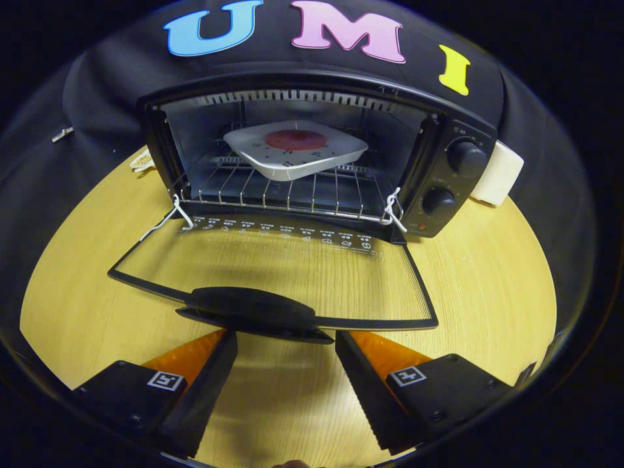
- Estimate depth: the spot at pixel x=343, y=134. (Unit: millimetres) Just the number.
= 250
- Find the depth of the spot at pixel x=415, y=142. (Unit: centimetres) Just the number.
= 15.7
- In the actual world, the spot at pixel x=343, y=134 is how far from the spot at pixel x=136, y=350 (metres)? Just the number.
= 0.382
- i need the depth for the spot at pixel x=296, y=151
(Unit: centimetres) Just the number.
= 21.6
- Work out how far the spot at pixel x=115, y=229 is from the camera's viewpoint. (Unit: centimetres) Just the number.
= 23.3
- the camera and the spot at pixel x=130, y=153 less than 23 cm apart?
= No.
